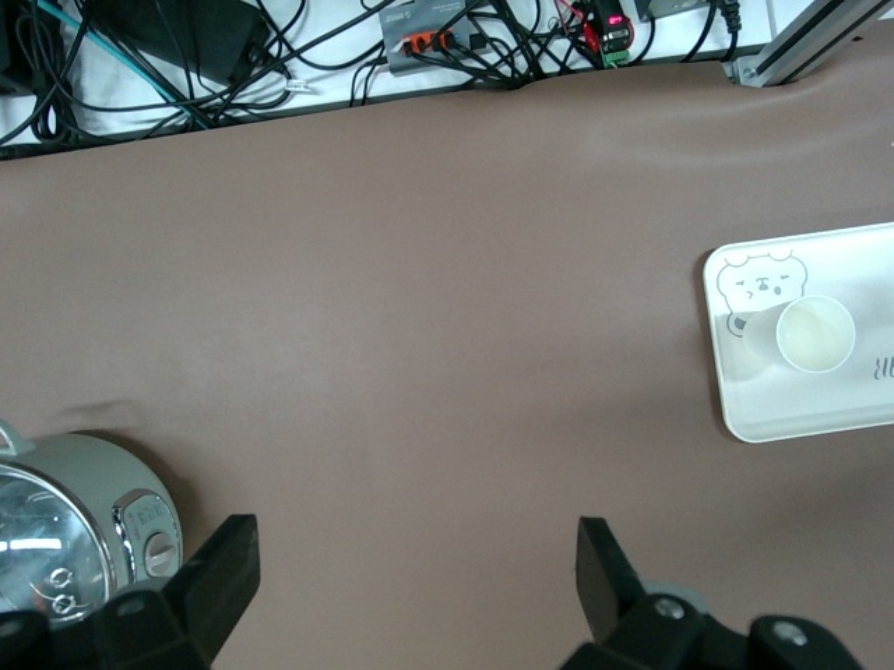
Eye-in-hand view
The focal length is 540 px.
Input: If a scanner read this picture from top to bottom, which of the silver rice cooker or the cup would get scanned first?
Output: The cup
Input: In the camera image, which way does the gripper travel when it goes straight from the cup over to the silver rice cooker: right or left?
Output: Left
Input: Which way, right or left in the camera's view, would the silver rice cooker move if kicked on the side turned away from the cup?
Output: Right
Input: If the photo were rotated a quarter turn clockwise, would the tray at (771, 401) end up nearer the top or bottom?
Output: Bottom
